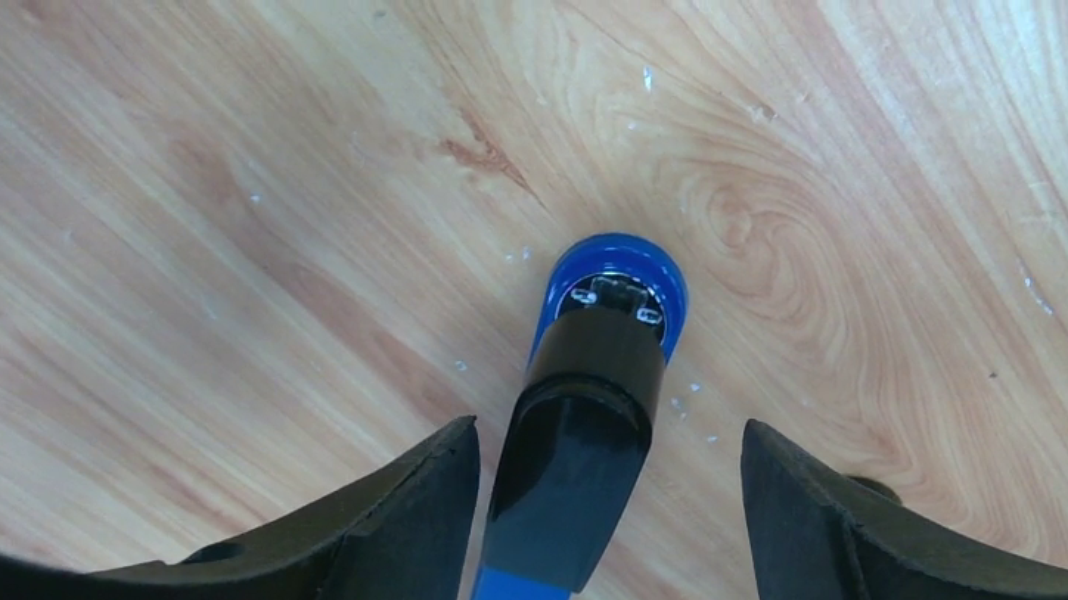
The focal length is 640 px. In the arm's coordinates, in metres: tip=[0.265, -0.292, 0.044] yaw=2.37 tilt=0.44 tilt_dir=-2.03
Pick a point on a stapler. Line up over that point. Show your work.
Stapler: at (581, 428)
Going straight down, the gripper lands at: (610, 434)
Gap right in the image ≈ -0.002 m
Gap up in the image ≈ 0.018 m
Image right, in the arm's axes = (cos(yaw), sin(yaw)) = (cos(2.37), sin(2.37)) = (-0.717, 0.697)
Image up, in the arm's axes = (-sin(yaw), cos(yaw)) = (-0.697, -0.717)
Move = gap right · image right + gap up · image up = -0.002 · (-0.717, 0.697) + 0.018 · (-0.697, -0.717) = (-0.011, -0.014) m
Target = tip + move = (0.265, -0.292) + (-0.011, -0.014) = (0.254, -0.306) m
Length of the move = √((-0.011)² + (-0.014)²) = 0.018 m
Lined up before the move (within 0.02 m)? 0.018 < 0.02, so yes
